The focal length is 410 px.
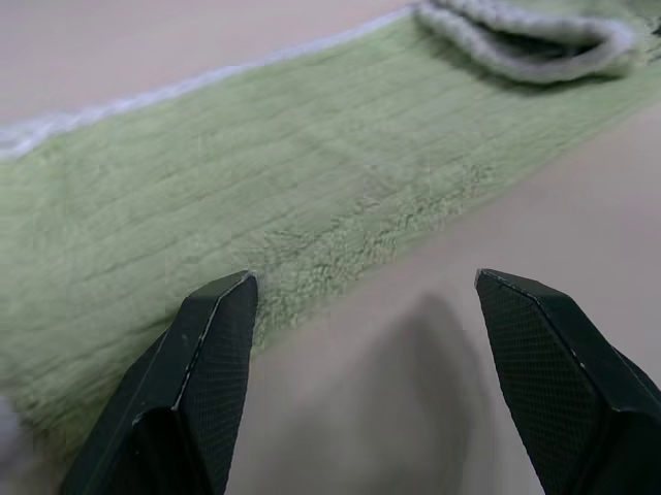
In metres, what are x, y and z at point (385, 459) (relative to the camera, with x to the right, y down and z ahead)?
(0.012, 0.047, 0.090)

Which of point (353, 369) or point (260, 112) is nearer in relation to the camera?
point (353, 369)

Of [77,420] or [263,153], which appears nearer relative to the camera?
[77,420]

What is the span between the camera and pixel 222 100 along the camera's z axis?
6.25 inches

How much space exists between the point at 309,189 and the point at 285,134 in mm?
30

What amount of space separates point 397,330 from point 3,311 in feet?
0.313

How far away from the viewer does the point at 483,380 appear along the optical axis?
0.331ft

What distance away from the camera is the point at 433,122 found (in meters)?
0.159

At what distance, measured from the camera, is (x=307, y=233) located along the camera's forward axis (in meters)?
0.118

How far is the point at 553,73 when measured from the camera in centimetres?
17.2

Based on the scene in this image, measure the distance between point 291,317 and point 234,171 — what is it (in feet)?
0.175

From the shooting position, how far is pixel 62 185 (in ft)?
0.404

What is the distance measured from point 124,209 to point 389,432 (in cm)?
9.4

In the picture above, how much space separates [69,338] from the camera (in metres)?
0.091

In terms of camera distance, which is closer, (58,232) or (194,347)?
(194,347)

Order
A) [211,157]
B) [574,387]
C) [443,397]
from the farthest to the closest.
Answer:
[211,157]
[443,397]
[574,387]

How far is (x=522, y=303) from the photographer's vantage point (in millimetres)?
79

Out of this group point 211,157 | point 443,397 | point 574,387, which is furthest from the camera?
point 211,157

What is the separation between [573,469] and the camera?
6.3 cm

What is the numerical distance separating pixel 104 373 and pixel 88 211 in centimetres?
5.2

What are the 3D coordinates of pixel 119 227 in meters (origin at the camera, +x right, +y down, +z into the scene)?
(-0.059, -0.006, 0.113)

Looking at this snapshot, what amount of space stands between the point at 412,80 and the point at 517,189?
7.2 cm

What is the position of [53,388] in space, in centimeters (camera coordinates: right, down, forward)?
(-5.8, 2.9, 8.4)
